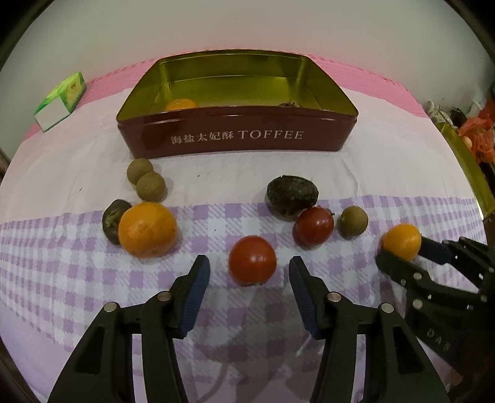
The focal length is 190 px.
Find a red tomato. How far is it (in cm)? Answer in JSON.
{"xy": [252, 259], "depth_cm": 10.9}
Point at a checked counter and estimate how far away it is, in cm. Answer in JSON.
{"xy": [356, 174], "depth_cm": 17.6}
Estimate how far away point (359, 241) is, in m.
0.14
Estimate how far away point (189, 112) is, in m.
0.13
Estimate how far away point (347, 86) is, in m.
0.28
